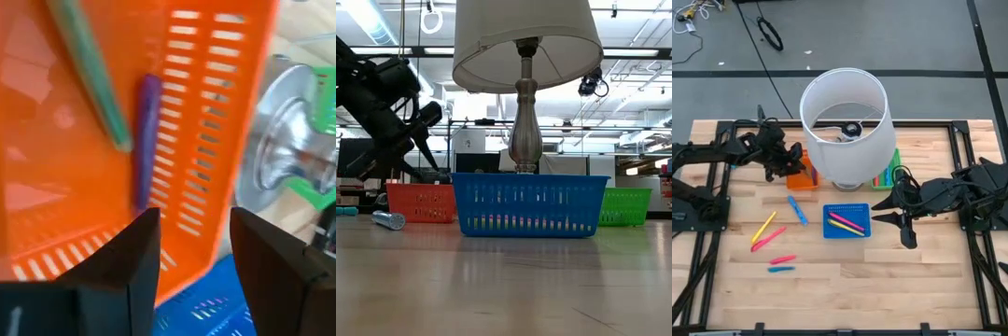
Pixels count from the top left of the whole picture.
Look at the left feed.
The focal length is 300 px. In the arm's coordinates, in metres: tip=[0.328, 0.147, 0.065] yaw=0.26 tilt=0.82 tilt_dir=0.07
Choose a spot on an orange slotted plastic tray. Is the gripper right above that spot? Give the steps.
Orange slotted plastic tray: pixel (104, 132)
Going straight down, the gripper lands at: (87, 163)
Error right in the picture ≈ 0.011 m
Error up in the picture ≈ 0.015 m
Picture right, in the arm's axes = (cos(yaw), sin(yaw)) = (cos(0.26), sin(0.26)) = (0.966, 0.257)
Picture up, in the arm's axes = (-sin(yaw), cos(yaw)) = (-0.257, 0.966)
Move = error right × picture right + error up × picture up = 0.011 × (0.966, 0.257) + 0.015 × (-0.257, 0.966) = (0.007, 0.017) m
Target = tip + move = (0.328, 0.147) + (0.007, 0.017) = (0.335, 0.164) m
Distance to move = √(0.007² + 0.017²) = 0.018 m
Lined up (within 0.02 m)? 0.018 < 0.02, so yes
